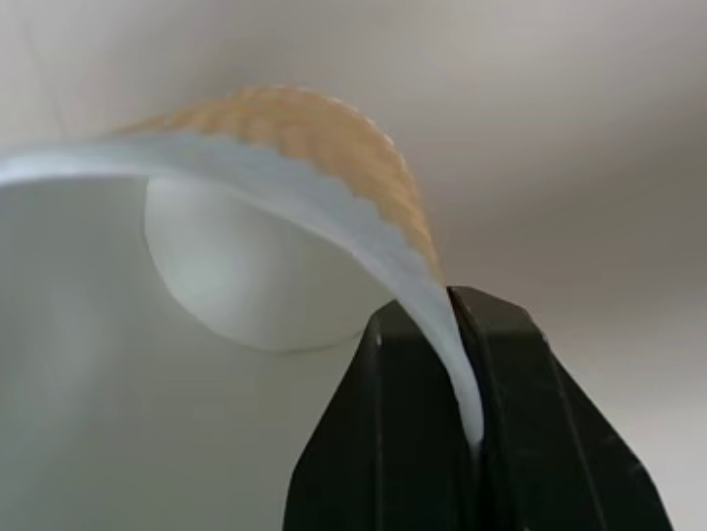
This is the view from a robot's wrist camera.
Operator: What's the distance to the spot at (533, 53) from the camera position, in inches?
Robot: 9.0 inches.
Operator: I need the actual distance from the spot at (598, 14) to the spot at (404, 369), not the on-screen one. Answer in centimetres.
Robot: 18.4 centimetres.
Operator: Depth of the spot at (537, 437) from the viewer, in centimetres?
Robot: 6.4 centimetres.
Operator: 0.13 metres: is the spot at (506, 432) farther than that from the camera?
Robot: No.
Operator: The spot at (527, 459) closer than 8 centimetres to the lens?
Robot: Yes.
